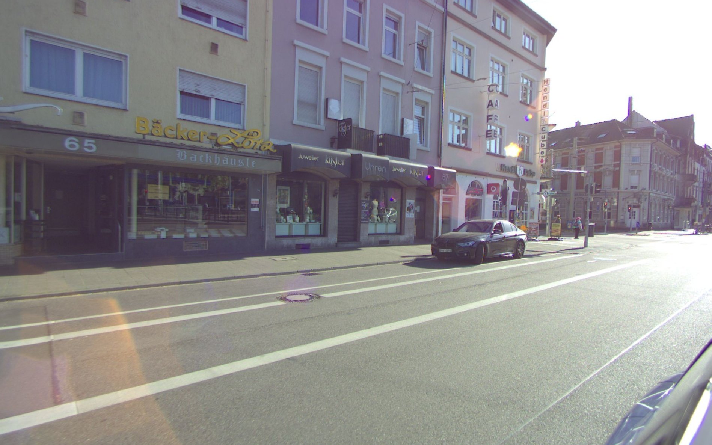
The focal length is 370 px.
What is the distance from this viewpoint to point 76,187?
582 inches

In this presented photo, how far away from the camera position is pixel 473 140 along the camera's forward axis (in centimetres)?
2151

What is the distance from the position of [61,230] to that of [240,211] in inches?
305

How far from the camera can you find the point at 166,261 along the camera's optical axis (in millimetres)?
10229

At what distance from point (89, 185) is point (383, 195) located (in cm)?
1207

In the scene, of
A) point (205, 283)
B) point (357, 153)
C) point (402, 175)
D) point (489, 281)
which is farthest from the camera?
point (402, 175)

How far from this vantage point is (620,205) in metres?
48.4

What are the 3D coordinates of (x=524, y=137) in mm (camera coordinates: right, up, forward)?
(12329, 5994, 27395)

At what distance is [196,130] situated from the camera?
10.2 meters

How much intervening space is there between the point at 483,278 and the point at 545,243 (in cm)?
1257

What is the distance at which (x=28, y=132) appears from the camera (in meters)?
7.87

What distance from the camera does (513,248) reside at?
13.8m

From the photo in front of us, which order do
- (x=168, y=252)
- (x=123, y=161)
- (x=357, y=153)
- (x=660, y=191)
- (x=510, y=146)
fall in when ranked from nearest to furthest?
(x=123, y=161) < (x=168, y=252) < (x=357, y=153) < (x=510, y=146) < (x=660, y=191)

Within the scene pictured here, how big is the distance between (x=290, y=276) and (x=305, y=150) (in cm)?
510

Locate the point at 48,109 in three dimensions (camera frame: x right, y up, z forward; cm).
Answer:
(-774, 274, 921)

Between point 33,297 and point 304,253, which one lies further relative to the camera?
point 304,253

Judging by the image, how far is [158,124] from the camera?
31.4ft

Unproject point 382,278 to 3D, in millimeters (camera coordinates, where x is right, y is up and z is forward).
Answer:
(657, -1319, 9143)

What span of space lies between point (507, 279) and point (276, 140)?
28.8 ft

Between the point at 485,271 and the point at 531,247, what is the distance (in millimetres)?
8760

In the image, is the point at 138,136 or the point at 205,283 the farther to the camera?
the point at 138,136

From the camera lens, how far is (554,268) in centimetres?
1111

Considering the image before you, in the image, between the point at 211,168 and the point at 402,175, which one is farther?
the point at 402,175
